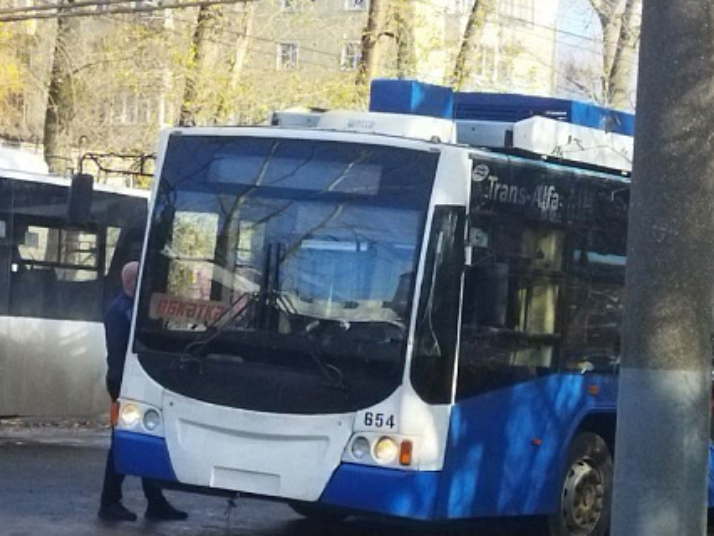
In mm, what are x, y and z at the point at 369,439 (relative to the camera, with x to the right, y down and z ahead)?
(80, 1094, 12769)

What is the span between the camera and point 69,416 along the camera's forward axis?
22047mm

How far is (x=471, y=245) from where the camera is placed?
1316 cm

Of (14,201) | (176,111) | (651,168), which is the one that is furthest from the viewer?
(176,111)

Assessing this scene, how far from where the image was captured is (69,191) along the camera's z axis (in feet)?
72.9

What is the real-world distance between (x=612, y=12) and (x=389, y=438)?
22.7 meters

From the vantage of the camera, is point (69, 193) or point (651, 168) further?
point (69, 193)

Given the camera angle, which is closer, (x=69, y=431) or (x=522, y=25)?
(x=69, y=431)

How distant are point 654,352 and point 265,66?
36.5 meters

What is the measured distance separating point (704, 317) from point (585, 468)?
17.2ft

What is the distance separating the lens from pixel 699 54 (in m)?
9.18

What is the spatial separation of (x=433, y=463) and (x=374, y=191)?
1.81m

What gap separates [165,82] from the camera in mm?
37939

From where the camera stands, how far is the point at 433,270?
12.9 m

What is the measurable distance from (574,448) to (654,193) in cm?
529

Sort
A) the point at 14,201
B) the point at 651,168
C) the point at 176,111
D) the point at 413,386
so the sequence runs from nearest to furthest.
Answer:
the point at 651,168
the point at 413,386
the point at 14,201
the point at 176,111

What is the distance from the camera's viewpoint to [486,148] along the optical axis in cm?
1373

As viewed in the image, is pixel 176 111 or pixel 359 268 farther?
pixel 176 111

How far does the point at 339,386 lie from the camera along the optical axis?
42.2 feet

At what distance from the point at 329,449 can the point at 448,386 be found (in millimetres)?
877

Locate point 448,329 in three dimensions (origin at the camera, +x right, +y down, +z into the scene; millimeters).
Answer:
(591, 396, 12981)

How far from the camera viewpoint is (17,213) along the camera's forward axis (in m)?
21.7

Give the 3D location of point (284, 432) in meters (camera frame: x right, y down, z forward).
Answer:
(-0.47, 1.06, 12.94)
